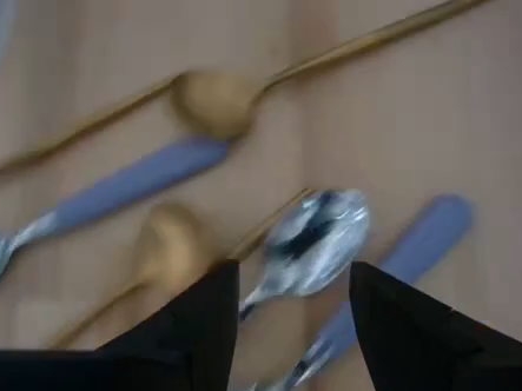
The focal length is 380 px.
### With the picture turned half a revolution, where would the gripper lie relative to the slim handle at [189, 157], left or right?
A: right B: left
B

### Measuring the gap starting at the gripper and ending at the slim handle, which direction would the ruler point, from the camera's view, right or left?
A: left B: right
A

